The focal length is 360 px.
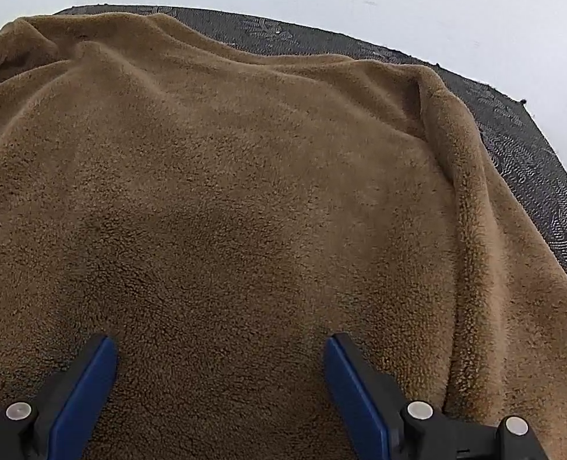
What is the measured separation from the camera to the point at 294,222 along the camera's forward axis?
0.520 feet

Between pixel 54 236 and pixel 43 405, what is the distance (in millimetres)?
85

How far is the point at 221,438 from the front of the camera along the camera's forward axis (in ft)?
0.328

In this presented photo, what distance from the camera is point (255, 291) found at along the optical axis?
134 millimetres

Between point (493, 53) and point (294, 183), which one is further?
point (493, 53)

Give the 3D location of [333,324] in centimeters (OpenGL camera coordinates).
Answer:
(2.0, -3.5, -13.2)

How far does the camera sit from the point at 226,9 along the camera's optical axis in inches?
17.47

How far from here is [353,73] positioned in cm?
26.3

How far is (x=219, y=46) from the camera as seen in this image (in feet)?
0.883

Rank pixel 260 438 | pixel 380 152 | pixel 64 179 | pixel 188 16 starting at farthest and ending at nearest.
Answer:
1. pixel 188 16
2. pixel 380 152
3. pixel 64 179
4. pixel 260 438

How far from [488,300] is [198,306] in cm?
11.9

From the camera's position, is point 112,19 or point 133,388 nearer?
point 133,388

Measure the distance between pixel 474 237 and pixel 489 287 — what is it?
29mm

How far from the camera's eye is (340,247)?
0.511ft

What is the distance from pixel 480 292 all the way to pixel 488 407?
0.049 metres

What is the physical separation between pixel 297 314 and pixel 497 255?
0.360ft

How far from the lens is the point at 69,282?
0.387 ft

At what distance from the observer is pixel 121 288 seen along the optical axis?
0.122m

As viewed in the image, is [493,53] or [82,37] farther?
[493,53]

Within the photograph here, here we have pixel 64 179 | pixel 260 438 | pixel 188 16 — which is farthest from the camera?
pixel 188 16

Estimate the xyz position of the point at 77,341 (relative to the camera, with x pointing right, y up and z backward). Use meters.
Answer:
(-0.071, -0.040, -0.106)

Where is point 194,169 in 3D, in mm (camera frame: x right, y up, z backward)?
(-41, 29, -164)

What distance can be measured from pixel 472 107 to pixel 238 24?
0.967 ft
